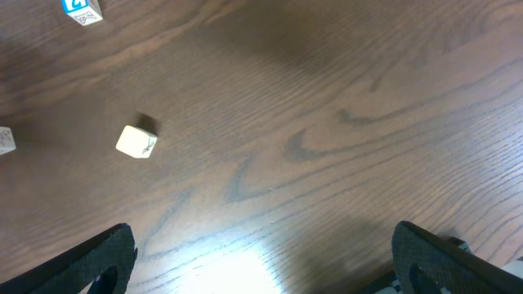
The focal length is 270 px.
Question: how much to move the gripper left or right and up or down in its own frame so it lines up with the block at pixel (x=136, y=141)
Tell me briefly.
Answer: Go 14.3 cm to the left and 5.2 cm down.

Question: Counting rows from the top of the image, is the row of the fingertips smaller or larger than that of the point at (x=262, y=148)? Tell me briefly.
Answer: The row number is larger for the fingertips.

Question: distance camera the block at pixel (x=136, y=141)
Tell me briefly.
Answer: Approximately 30.6 cm.

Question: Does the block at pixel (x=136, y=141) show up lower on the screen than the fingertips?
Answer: No.

